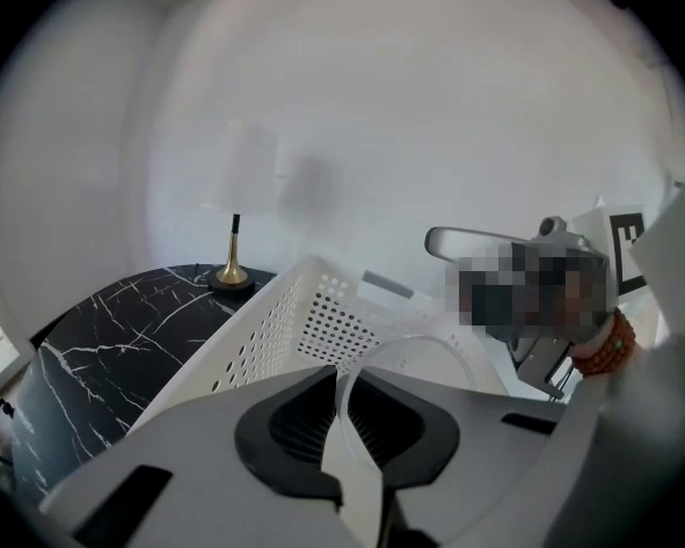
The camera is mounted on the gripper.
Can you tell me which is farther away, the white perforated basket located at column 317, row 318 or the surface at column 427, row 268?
The surface at column 427, row 268.
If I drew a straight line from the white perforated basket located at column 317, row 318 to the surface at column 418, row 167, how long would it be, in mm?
422 mm.
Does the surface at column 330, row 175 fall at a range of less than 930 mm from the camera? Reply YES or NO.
YES.
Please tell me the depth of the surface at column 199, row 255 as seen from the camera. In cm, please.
60 cm.
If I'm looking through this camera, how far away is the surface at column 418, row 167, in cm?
38 cm.
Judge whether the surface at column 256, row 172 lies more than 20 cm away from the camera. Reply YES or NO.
YES.
